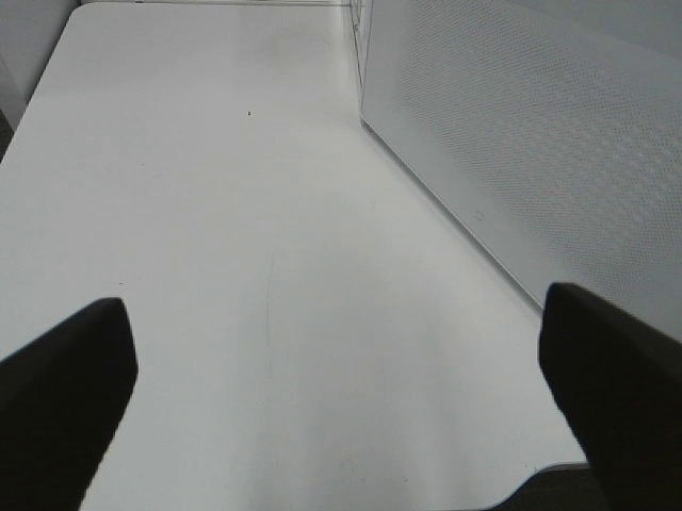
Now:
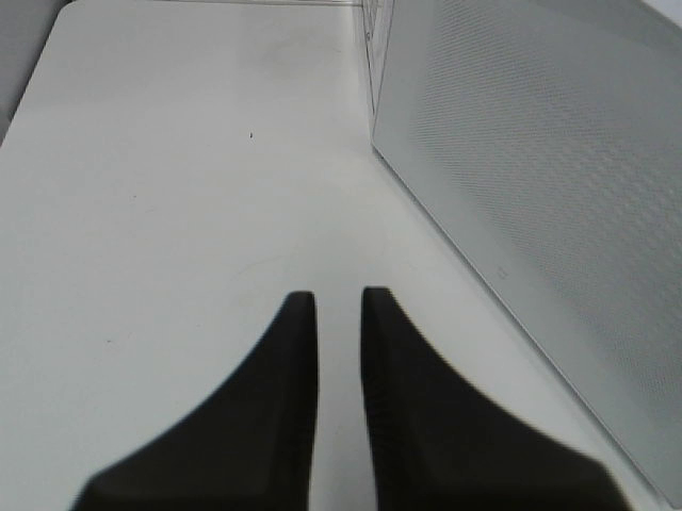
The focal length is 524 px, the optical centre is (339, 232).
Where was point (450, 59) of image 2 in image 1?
[426, 23]
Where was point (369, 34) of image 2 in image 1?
[356, 26]
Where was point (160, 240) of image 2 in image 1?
[166, 200]
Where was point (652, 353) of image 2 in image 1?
[607, 260]
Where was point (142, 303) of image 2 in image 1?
[150, 252]
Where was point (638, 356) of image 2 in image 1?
[596, 266]
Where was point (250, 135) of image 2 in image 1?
[249, 114]
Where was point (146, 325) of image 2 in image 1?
[154, 269]
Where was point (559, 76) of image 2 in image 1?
[516, 19]
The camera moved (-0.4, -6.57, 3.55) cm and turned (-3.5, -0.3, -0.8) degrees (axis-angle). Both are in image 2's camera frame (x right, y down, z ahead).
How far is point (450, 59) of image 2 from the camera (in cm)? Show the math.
Same point in image 1: (426, 23)
Lens distortion: small
Corrected for the turn = (426, 23) rotated by (3.5, 0.3, 0.8) degrees = (434, -14)
Disparity in y = -14 - 59 = -73 px
Pixels from centre = -14 - 232 = -246 px
Depth = (focal length * move down - pixels from centre * move ahead) / disparity = (524 * (-6.57) - (-246) * 3.55) / (-73) = (-3442.68 - (-873.3)) / (-73) = -2569.38 / (-73) = 35.2 cm
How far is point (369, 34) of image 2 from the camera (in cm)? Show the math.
Same point in image 1: (356, 26)
Lens distortion: small
Corrected for the turn = (356, 26) rotated by (3.5, 0.3, 0.8) degrees = (362, -12)
Disparity in y = -12 - 34 = -46 px
Pixels from centre = -12 - 232 = -244 px
Depth = (focal length * move down - pixels from centre * move ahead) / disparity = (524 * (-6.57) - (-244) * 3.55) / (-46) = (-3442.68 - (-866.2)) / (-46) = -2576.48 / (-46) = 56.0 cm
